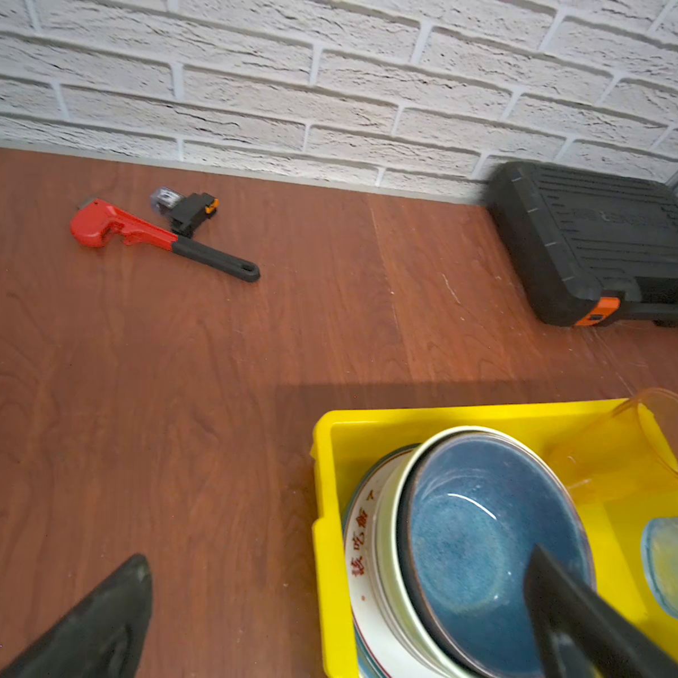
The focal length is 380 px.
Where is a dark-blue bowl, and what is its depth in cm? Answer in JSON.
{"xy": [483, 500], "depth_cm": 32.3}
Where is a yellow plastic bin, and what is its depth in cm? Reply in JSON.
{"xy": [355, 436], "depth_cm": 33.6}
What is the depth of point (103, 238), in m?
0.456
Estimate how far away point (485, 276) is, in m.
0.600
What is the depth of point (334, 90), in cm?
54.0
